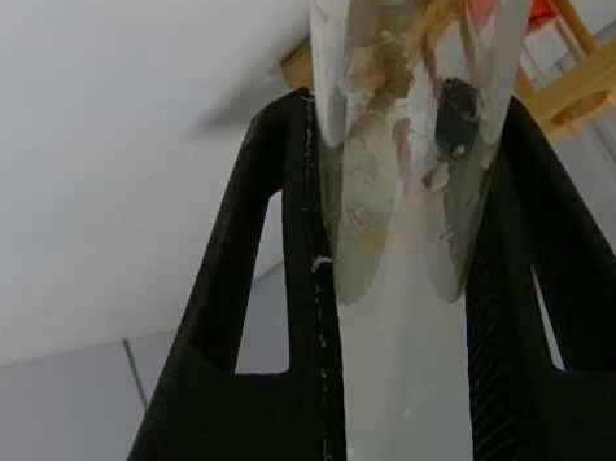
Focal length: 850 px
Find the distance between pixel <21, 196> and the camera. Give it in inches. 15.5
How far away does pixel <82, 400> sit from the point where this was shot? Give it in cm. 68.1
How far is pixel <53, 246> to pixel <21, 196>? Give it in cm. 8.3
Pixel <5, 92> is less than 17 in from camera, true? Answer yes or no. Yes.
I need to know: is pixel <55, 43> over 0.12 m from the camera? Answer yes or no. Yes.
